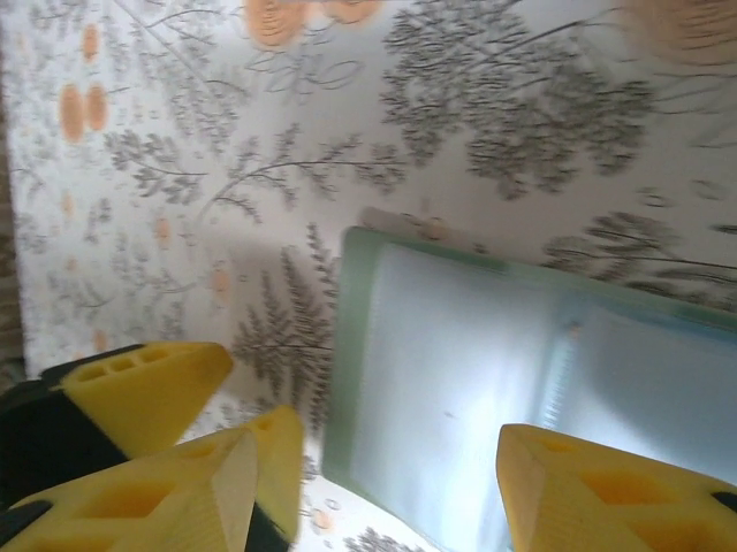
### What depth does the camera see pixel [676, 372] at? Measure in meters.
The estimated depth of pixel [676, 372] from the camera is 0.11m.

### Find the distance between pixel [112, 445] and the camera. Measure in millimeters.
Pixel [112, 445] sits 180mm from the camera.

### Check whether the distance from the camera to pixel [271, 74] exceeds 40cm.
No.

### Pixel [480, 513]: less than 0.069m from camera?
No.

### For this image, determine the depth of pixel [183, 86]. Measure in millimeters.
The camera is separated from pixel [183, 86] by 223mm.

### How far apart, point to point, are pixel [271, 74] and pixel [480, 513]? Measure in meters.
Straight-line distance, pixel [271, 74] to pixel [480, 513]: 0.18m.

